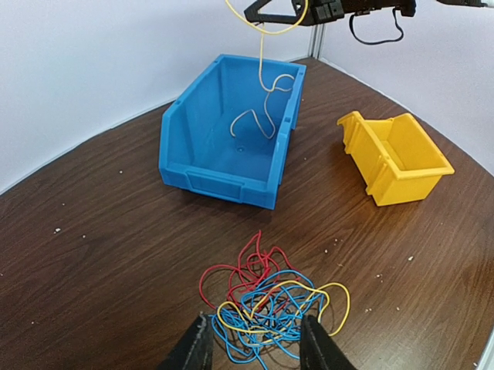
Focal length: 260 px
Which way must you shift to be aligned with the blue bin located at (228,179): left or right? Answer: left
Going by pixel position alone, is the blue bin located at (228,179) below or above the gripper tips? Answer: above
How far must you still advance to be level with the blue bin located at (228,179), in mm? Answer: about 222 millimetres
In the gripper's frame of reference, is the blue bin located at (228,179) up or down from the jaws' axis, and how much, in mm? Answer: down: 24 millimetres
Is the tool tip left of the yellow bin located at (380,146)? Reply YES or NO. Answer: YES
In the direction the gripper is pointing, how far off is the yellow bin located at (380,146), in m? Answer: about 0.257 metres
